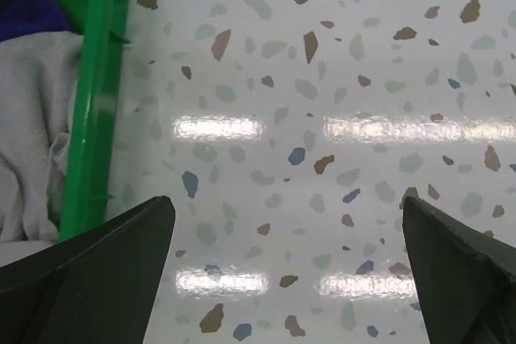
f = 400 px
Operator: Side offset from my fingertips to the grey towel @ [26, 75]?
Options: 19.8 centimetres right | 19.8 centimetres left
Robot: 19.8 centimetres left
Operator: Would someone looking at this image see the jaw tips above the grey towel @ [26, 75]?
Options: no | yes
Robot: no
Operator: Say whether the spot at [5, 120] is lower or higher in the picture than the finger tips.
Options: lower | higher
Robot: higher
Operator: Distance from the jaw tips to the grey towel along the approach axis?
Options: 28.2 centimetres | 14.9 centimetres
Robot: 14.9 centimetres
